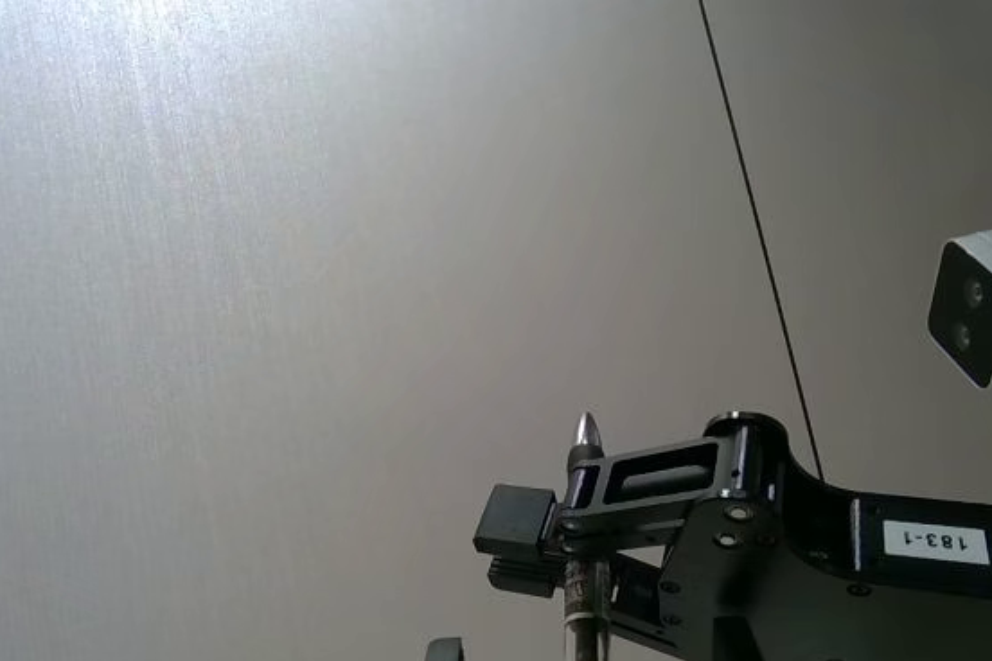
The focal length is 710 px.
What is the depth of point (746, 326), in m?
0.514
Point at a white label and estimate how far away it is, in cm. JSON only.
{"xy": [926, 537], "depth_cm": 16.4}
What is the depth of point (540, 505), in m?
0.192
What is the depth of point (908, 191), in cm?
62.9
